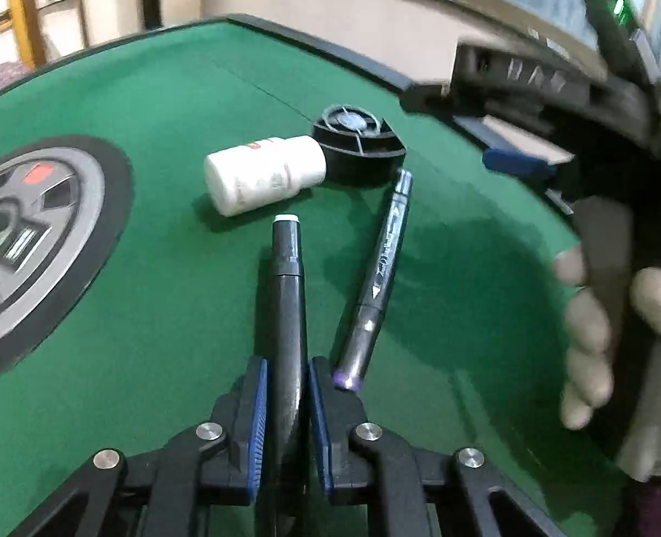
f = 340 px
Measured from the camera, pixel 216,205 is 16.6 centimetres away.
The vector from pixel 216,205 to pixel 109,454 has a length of 13.5 centimetres.
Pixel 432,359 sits 14.8 centimetres from the camera.
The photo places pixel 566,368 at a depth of 15.6 centimetres.
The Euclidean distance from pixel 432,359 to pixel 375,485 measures 9.2 centimetres.
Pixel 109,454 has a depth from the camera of 5.6 centimetres.
